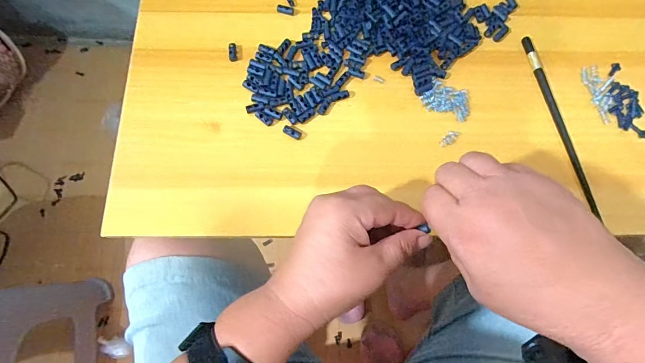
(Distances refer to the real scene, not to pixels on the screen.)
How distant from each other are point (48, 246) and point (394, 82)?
85.8 centimetres

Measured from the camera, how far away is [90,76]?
86.7cm

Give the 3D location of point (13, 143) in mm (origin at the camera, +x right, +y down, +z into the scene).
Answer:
(-722, -89, 838)

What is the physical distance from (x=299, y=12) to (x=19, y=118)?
33.23 inches

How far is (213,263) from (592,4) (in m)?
0.490

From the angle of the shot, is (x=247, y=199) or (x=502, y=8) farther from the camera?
(x=502, y=8)

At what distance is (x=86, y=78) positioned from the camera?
0.868m

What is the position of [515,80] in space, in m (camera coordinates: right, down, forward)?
(0.203, -0.106, 0.375)

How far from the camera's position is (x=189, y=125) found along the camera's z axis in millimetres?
353

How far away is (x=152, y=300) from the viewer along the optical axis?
333 mm

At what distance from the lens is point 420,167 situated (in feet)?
1.135

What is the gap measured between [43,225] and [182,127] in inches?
26.85

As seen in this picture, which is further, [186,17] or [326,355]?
[326,355]

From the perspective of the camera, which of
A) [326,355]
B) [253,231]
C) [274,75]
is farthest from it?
[326,355]

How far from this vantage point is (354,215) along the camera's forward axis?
23.3cm

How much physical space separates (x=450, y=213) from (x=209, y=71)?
10.97 inches

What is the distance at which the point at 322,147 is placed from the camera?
348mm

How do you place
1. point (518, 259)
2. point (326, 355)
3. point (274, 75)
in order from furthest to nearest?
1. point (326, 355)
2. point (274, 75)
3. point (518, 259)

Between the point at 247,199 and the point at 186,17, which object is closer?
the point at 247,199

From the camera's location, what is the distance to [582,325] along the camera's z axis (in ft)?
0.574

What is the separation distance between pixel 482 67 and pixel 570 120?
0.332ft

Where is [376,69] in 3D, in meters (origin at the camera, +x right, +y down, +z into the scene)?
(0.056, -0.116, 0.373)

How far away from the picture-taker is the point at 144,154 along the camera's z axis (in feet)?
1.125
